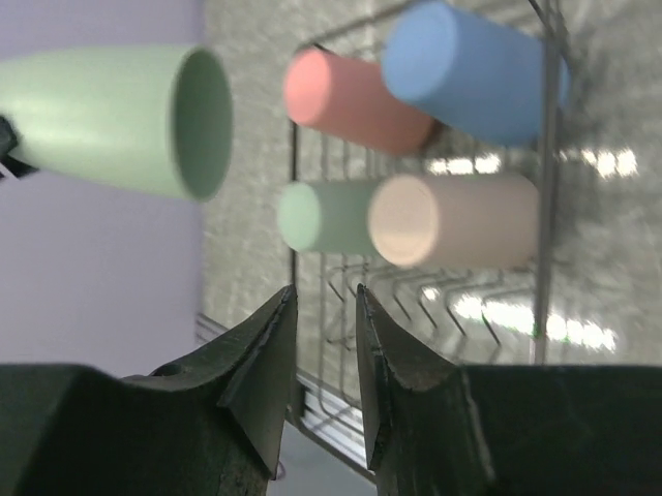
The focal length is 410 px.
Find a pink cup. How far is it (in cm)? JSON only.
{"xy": [336, 95], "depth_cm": 32.4}
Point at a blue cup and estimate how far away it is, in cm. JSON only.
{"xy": [468, 69], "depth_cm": 24.3}
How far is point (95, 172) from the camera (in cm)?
19.8
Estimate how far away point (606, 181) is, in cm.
31.4
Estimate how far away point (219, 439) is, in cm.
6.1
